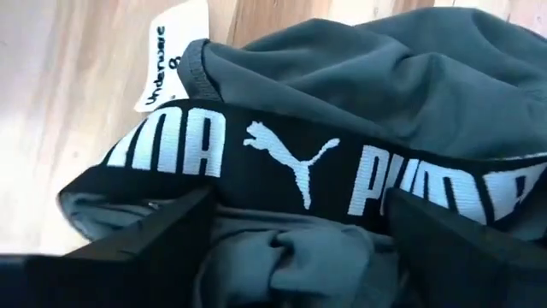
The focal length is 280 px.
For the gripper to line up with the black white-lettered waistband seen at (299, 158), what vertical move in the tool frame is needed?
0.8 inches up.
